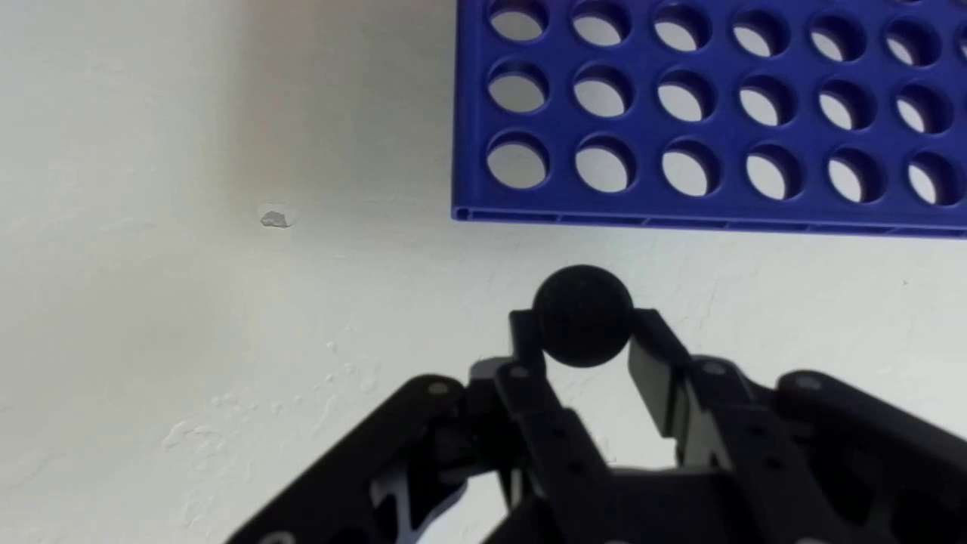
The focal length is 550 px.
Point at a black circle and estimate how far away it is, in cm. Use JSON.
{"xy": [583, 316], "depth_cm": 16.7}
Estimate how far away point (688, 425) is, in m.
0.125
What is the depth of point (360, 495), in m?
0.089
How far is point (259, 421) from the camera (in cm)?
26.2
